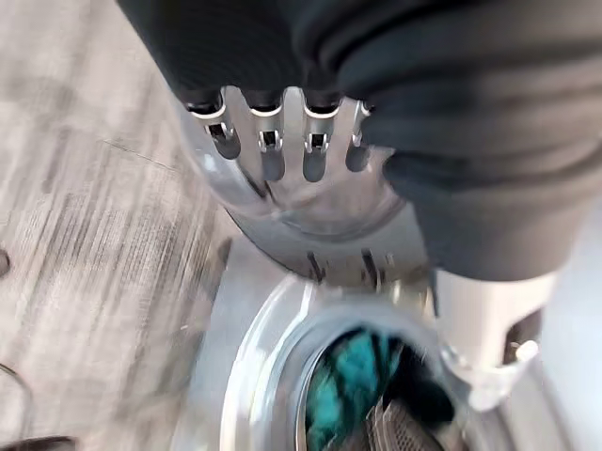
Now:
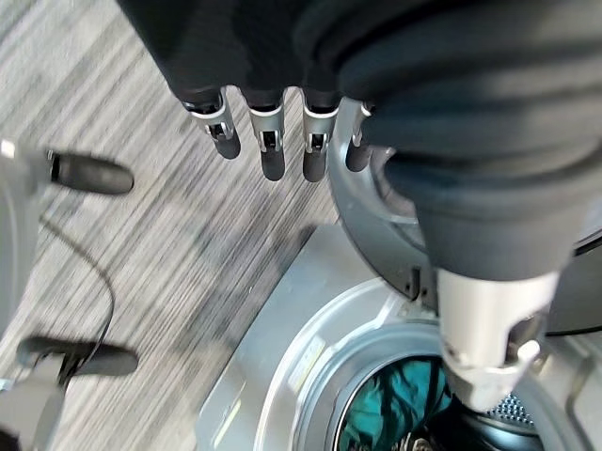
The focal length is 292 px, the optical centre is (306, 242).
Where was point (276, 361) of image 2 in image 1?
[224, 388]
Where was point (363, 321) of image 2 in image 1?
[292, 317]
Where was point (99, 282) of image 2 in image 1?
[1, 375]
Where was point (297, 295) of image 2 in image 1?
[230, 315]
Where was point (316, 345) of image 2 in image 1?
[258, 357]
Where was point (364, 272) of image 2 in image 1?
[277, 272]
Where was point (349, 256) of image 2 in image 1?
[266, 260]
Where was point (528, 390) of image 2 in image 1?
[425, 328]
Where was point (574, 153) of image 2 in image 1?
on the gripper
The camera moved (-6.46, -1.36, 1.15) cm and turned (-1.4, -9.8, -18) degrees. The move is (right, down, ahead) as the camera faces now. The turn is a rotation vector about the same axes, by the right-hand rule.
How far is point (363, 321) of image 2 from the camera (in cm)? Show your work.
Same point in image 1: (292, 317)
Lens distortion: small
Corrected for the turn = (292, 317) rotated by (1.4, 9.8, 18) degrees = (320, 309)
Disparity in x = 320 − 363 = -43 px
Pixels from centre = 320 − 306 = 14 px
Depth = (focal length × move right − pixels from centre × move ahead) / disparity = (292 × (-6.46) − 14 × 1.15) / (-43) = (-1886.32 − 16.1) / (-43) = -1902.42 / (-43) = 44.2 cm
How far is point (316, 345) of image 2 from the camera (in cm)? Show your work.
Same point in image 1: (258, 357)
Lens distortion: small
Corrected for the turn = (258, 357) rotated by (1.4, 9.8, 18) degrees = (277, 334)
Disparity in x = 277 − 316 = -39 px
Pixels from centre = 277 − 306 = -29 px
Depth = (focal length × move right − pixels from centre × move ahead) / disparity = (292 × (-6.46) − (-29) × 1.15) / (-39) = (-1886.32 − (-33.35)) / (-39) = -1852.97 / (-39) = 47.5 cm
